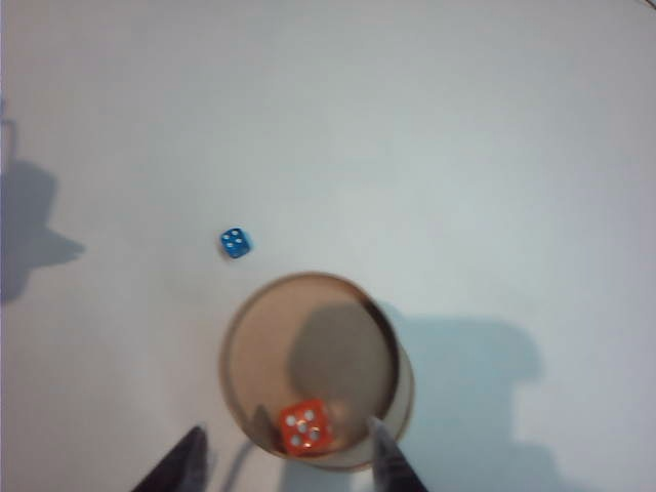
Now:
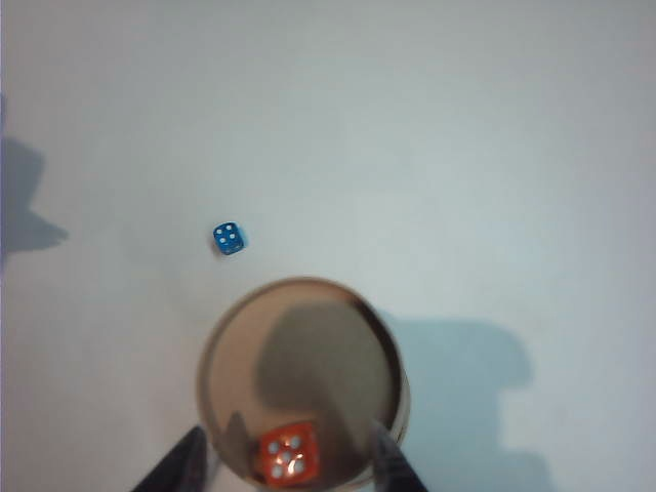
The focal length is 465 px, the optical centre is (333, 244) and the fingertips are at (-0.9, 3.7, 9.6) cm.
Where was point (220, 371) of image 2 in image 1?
[239, 357]
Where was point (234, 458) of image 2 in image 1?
[257, 434]
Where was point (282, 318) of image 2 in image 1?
[290, 308]
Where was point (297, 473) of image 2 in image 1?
[313, 441]
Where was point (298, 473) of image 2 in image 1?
[314, 441]
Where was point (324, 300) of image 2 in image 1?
[327, 292]
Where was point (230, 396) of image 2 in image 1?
[249, 379]
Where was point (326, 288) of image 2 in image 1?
[328, 281]
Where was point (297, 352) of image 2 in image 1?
[305, 338]
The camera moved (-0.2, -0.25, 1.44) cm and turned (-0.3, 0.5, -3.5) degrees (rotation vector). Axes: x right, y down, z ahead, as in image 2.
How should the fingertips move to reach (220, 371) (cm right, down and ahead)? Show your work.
Same point in image 1: (239, 357)
Lens distortion: small
Corrected for the turn = (239, 357) rotated by (0.3, -0.5, 3.5) degrees = (228, 349)
Parallax in y = 349 - 371 = -22 px
Pixels from centre = 349 - 244 = 105 px
Depth = (focal length · move down - pixels from centre · move ahead) / parallax = (465 · (-0.25) - 105 · 1.44) / (-22) = (-116.25 - 151.2) / (-22) = -267.45 / (-22) = 12.2 cm
Right of the camera = (x - centre x) · depth / focal length = (220 - 333) · 12.2 / 465 = -3.0 cm
Down from the camera = (y - centre y) · depth / focal length = (371 - 244) · 12.2 / 465 = 3.3 cm
From the fingertips = (right, down, depth) - fingertips = (-3.0, 3.3, 12.2) - (-0.9, 3.7, 9.6) = (-2.1, -0.4, 2.6) cm
Between the fingers? no
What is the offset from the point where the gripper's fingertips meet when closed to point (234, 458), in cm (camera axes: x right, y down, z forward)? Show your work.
Same point in image 1: (257, 434)
Lens distortion: small
Corrected for the turn = (257, 434) rotated by (0.3, -0.5, 3.5) degrees = (242, 426)
Parallax in y = 426 - 458 = -32 px
Pixels from centre = 426 - 244 = 182 px
Depth = (focal length · move down - pixels from centre · move ahead) / parallax = (465 · (-0.25) - 182 · 1.44) / (-32) = (-116.25 - 262.08) / (-32) = -378.33 / (-32) = 11.8 cm
Right of the camera = (x - centre x) · depth / focal length = (234 - 333) · 11.8 / 465 = -2.5 cm
Down from the camera = (y - centre y) · depth / focal length = (458 - 244) · 11.8 / 465 = 5.4 cm
From the fingertips = (right, down, depth) - fingertips = (-2.5, 5.4, 11.8) - (-0.9, 3.7, 9.6) = (-1.6, 1.7, 2.2) cm
Between the fingers? no
